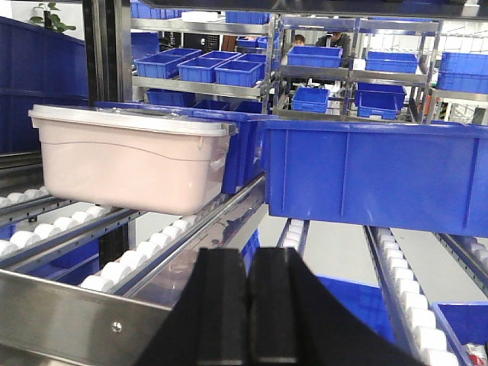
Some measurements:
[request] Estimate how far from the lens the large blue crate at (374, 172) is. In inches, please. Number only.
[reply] 23.9
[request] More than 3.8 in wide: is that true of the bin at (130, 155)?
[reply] Yes
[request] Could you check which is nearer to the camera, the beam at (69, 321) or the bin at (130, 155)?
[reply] beam
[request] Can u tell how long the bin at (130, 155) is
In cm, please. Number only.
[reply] 29.4
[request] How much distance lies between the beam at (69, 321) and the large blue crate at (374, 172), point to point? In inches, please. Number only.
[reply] 18.7
